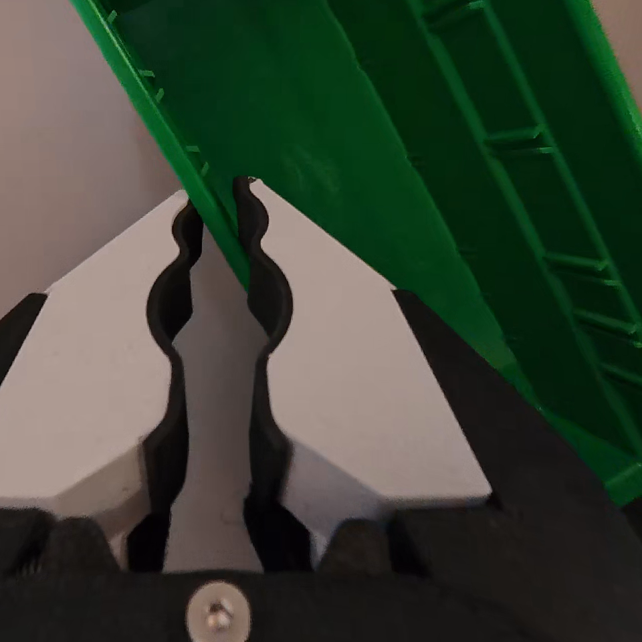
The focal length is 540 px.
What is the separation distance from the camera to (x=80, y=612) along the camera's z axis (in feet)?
0.166

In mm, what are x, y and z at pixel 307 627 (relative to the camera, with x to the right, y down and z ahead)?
(-2, 27, 54)

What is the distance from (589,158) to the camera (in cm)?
16.5

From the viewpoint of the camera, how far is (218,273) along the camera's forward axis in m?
0.242

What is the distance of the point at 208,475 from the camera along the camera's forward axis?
9.83 inches

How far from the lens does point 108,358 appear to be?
3.07 inches

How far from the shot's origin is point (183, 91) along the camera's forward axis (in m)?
0.207

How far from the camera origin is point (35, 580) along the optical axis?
0.052m

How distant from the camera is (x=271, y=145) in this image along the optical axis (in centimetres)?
22.1

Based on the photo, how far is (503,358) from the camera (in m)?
0.271
